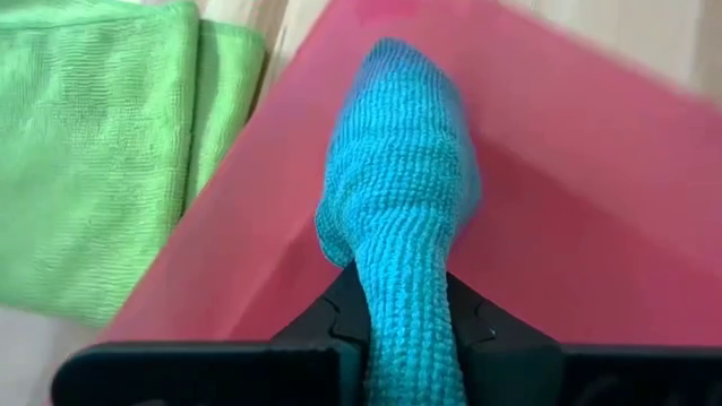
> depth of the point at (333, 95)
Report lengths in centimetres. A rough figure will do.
about 17 cm
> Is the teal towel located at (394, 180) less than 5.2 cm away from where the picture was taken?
no
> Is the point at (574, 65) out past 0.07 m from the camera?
yes
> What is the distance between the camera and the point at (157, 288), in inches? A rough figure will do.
about 6 in
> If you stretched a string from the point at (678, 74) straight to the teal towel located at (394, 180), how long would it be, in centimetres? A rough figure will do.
about 15 cm
